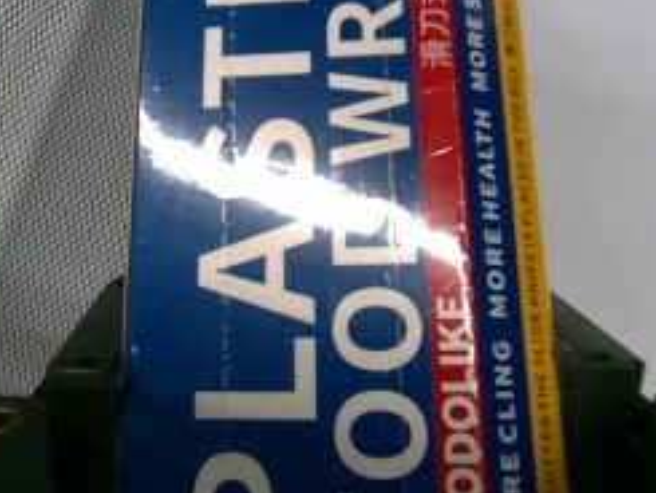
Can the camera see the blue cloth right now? no
What is the distance between the point at 242,312 and the point at 633,314, measured point to point, in meters? Tell me briefly. About 0.213m apart.
does the point at 92,167 sit further than 0.1m away from the lens yes
Locate the long plastic food wrap box with one point. 333,266
